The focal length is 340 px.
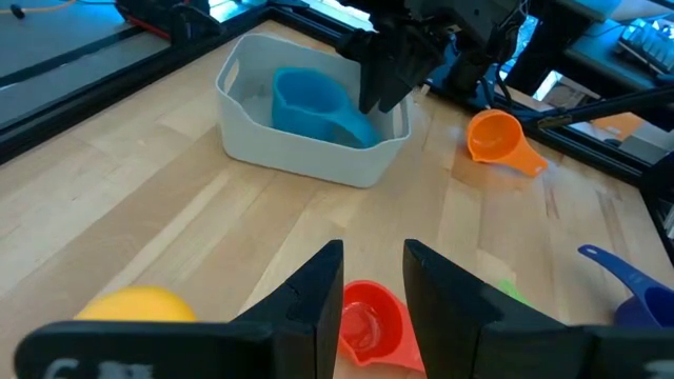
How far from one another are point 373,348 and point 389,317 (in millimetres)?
27

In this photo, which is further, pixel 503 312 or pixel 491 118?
pixel 491 118

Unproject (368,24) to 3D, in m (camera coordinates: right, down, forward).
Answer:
(0.056, -0.341, 0.685)

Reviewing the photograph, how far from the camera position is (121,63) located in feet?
1.510

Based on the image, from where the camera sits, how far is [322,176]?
375 mm

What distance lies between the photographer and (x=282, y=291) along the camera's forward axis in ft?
0.231

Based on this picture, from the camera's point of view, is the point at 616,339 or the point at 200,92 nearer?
the point at 616,339

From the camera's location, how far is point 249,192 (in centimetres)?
34.4

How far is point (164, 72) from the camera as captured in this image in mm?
431

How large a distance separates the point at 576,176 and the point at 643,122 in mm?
434

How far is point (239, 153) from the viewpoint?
0.358 m

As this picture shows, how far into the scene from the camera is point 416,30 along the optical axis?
31.6 cm

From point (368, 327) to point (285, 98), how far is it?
259 mm

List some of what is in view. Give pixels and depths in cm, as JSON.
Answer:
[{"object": "teal measuring cup", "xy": [310, 100], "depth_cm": 40.7}]

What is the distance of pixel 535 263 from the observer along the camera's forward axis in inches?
15.34

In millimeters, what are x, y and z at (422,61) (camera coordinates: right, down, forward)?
(82, -131, 338)

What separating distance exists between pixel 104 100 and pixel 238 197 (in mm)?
188
